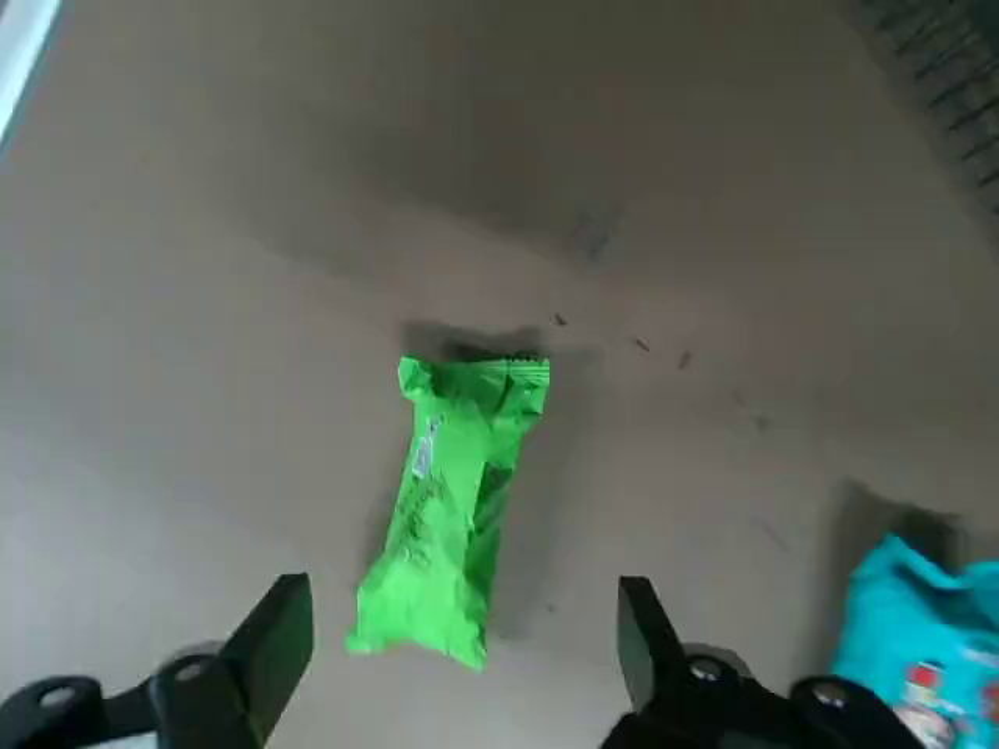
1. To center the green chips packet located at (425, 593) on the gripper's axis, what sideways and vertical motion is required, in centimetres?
You'd move 2.0 centimetres left and 3.3 centimetres down.
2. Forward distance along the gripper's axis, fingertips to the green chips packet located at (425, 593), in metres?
About 0.064 metres, forward only.
